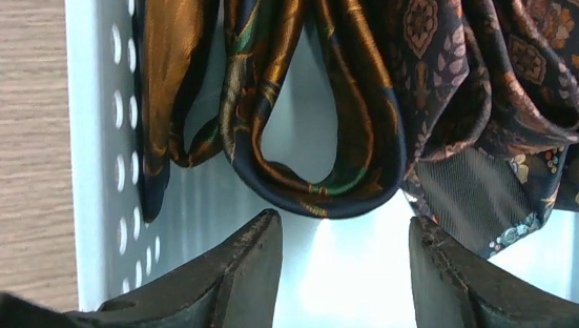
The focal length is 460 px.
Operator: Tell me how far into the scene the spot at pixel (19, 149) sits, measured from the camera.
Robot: About 17.1 centimetres
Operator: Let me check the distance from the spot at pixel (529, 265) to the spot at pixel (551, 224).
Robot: About 2.3 centimetres
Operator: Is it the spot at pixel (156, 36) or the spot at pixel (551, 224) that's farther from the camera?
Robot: The spot at pixel (551, 224)
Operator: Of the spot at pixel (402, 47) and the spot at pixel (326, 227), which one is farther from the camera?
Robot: The spot at pixel (326, 227)
